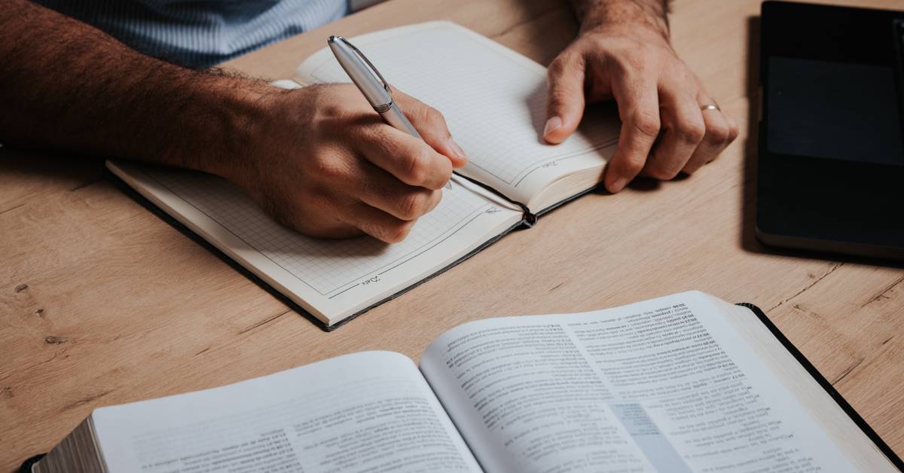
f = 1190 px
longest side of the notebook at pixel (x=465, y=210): 27 cm
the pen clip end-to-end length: 5 cm
